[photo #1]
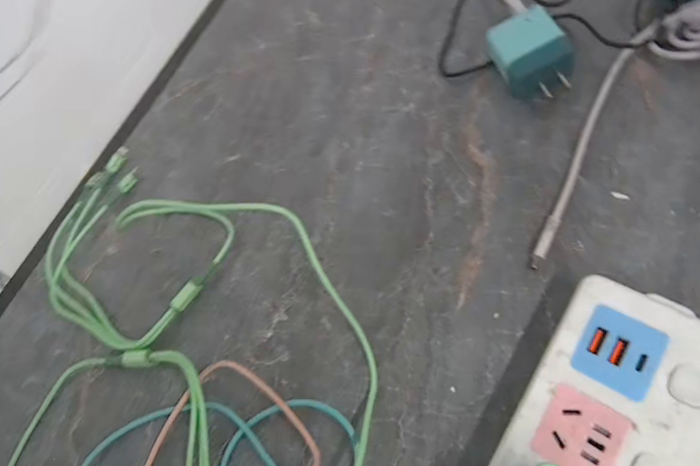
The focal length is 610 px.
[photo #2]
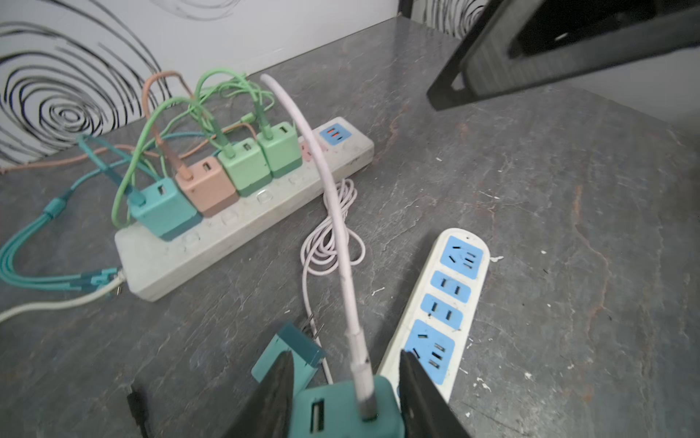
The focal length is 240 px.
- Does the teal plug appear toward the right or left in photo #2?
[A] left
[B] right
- A
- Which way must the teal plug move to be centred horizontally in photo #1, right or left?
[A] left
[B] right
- A
